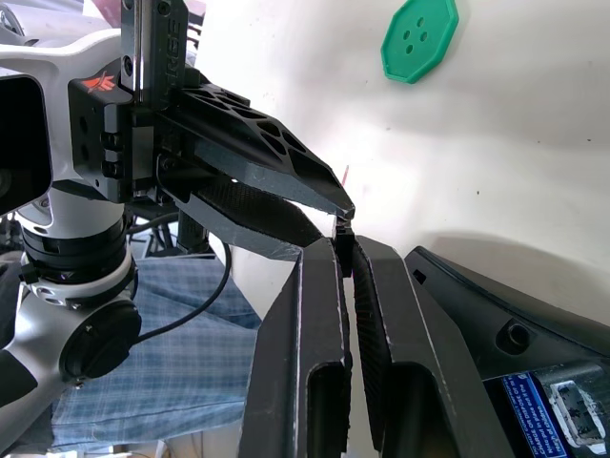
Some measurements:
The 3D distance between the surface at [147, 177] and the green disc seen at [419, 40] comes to 14.6 centimeters.
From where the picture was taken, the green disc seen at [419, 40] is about 18.5 centimeters away.
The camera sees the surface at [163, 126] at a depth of 12.6 centimeters.
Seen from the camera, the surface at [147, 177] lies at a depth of 13.4 centimeters.
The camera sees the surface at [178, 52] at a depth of 12.1 centimeters.
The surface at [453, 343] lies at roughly 6.3 centimeters from the camera.
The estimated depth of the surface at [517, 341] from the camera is 10.9 centimeters.
